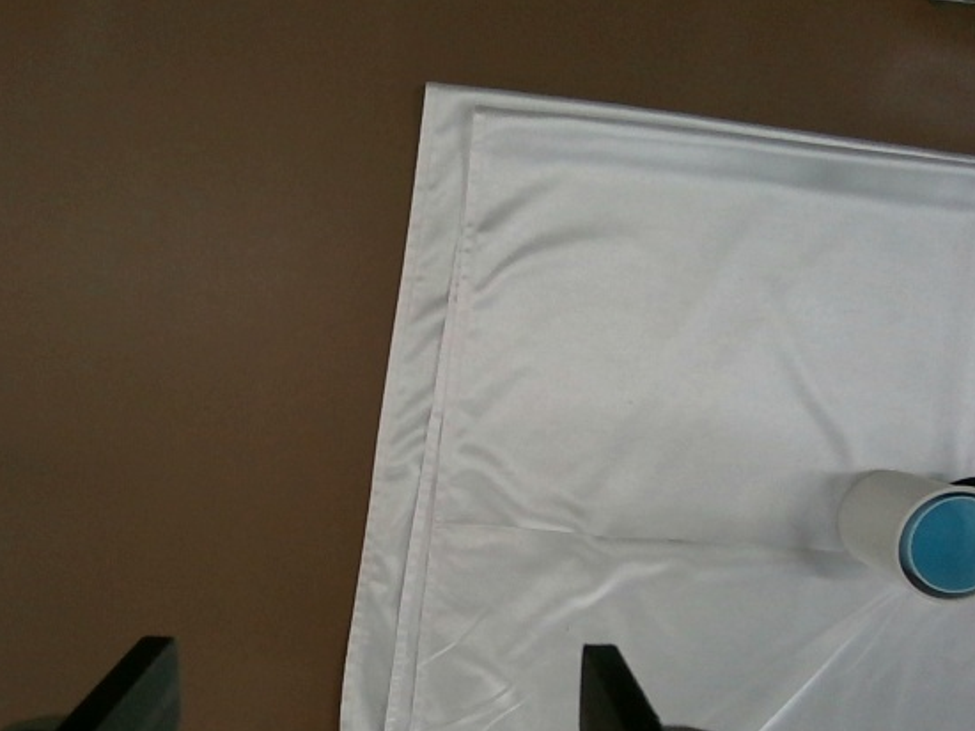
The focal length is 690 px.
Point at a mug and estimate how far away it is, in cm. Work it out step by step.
Pixel: (865, 513)
Edge pixels: (905, 582), (926, 477)
Size in pixels = √((926 − 905)² + (582 − 477)²) = 107 px
Actual size ≈ 8.8 cm
Distance from the camera = focal length × actual size ÷ size in pixels = 690 × 8.8 ÷ 107 = 56.7 cm
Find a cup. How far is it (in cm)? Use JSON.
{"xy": [947, 547], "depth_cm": 52.2}
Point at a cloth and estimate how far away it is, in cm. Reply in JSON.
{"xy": [649, 337], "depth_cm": 59.1}
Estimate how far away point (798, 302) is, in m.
0.586
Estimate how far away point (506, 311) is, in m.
0.590
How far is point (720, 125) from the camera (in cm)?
57.0
